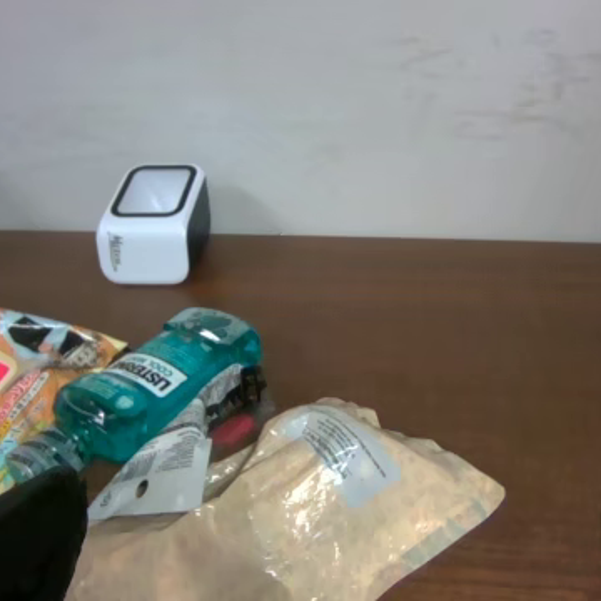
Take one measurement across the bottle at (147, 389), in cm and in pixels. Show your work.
Actual span ≈ 17.1 cm
Edge pixels: (14, 475), (249, 325)
Apparent span = √((249 − 14)² + (475 − 325)²) = 279 px
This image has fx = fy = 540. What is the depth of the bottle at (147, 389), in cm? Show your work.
Depth = focal length × actual span / apparent span = 540 × 17.1 / 279 = 33.1 cm
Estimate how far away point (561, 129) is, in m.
0.545
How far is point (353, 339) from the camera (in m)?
0.447
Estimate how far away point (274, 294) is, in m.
0.516
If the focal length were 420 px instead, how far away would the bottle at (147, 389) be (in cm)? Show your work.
Depth = focal length × actual span / apparent span = 420 × 17.1 / 279 = 25.7 cm
